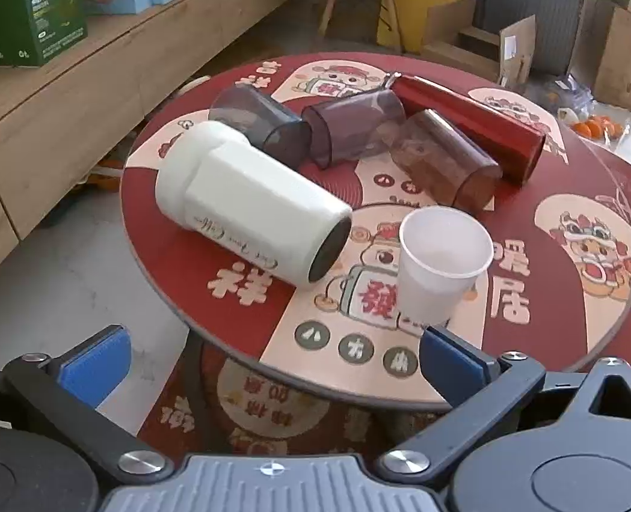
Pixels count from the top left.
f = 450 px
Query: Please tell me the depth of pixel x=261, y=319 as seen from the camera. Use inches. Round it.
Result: Pixel x=261, y=319 sits about 13in away.
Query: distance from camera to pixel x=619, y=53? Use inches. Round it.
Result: The depth is 57in.
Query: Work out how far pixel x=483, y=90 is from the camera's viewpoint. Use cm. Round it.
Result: Approximately 61cm.
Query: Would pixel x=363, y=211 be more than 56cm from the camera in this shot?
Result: No
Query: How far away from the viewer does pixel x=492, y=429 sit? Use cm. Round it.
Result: Maybe 8cm.
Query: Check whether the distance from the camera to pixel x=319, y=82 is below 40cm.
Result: No
